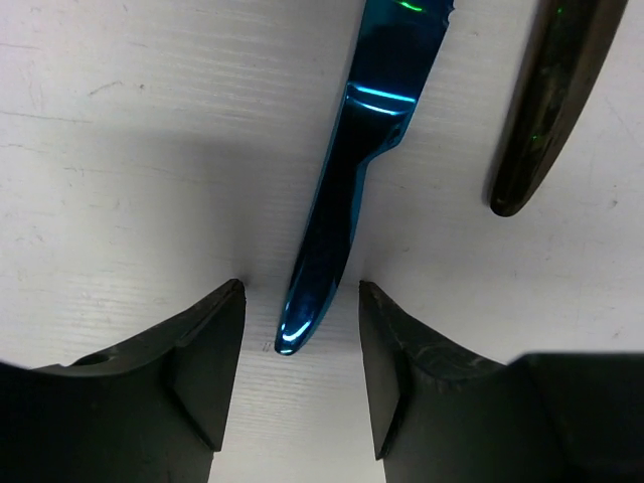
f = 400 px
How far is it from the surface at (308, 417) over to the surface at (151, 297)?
Approximately 10.6 cm.
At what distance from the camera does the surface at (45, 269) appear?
Approximately 14.9 cm.
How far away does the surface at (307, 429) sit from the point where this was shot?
Approximately 21.5 cm.
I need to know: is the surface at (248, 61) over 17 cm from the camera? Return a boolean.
False
